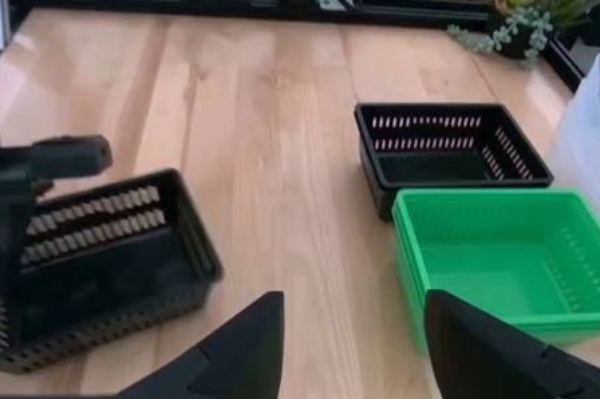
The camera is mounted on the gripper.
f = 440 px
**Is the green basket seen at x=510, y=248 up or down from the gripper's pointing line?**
down

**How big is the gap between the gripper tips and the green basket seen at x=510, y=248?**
0.311 m

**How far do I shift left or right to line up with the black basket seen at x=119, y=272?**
left 0.159 m

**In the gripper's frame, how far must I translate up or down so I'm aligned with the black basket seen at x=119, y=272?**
down 0.091 m

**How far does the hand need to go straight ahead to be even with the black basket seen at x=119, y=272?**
0.206 m

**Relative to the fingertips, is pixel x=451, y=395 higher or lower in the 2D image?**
lower

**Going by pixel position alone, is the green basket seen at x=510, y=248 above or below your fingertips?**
above

